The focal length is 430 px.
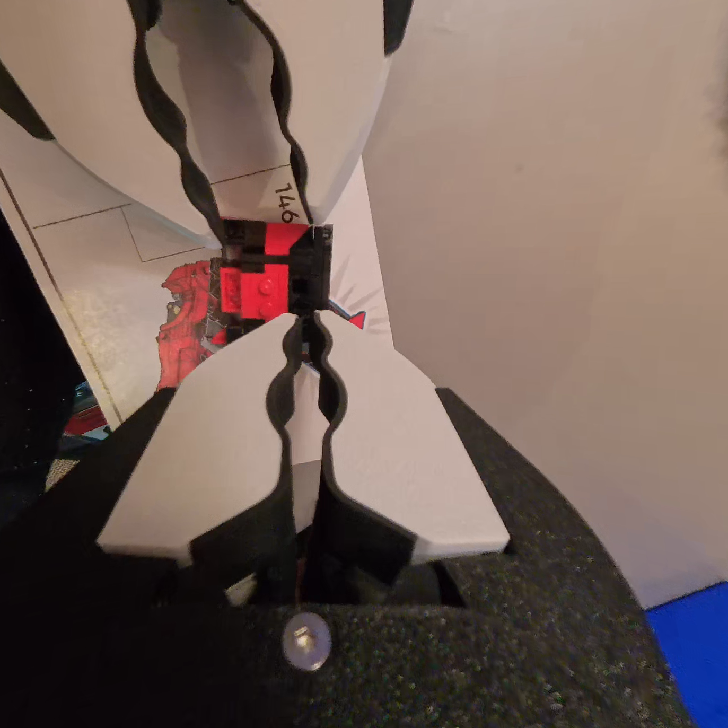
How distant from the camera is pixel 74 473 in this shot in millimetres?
70

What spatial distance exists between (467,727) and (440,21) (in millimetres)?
168

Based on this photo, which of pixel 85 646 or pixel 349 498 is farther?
pixel 349 498

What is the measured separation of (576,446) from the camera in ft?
0.698

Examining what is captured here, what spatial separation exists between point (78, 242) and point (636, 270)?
0.691 feet

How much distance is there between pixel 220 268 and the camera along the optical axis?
0.153 meters

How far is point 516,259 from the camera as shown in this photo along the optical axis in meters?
0.170

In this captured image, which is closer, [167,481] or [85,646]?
[85,646]

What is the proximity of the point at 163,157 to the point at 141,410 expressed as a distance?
58mm

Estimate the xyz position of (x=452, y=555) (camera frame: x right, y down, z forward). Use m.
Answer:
(0.012, 0.028, 0.067)

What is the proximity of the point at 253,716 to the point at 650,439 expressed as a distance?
0.728ft

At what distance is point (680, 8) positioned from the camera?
142 mm

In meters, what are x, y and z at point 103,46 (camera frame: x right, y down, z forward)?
(-0.048, -0.059, 0.071)

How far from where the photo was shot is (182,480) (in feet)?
0.234

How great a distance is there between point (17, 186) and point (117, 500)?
0.130 meters

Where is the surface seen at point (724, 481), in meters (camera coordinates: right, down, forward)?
(0.171, 0.056, 0.234)

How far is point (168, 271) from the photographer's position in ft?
0.493

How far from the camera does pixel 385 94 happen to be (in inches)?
5.45

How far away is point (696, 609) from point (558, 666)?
10.76 inches

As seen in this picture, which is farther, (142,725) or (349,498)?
(349,498)

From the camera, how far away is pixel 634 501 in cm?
23.3
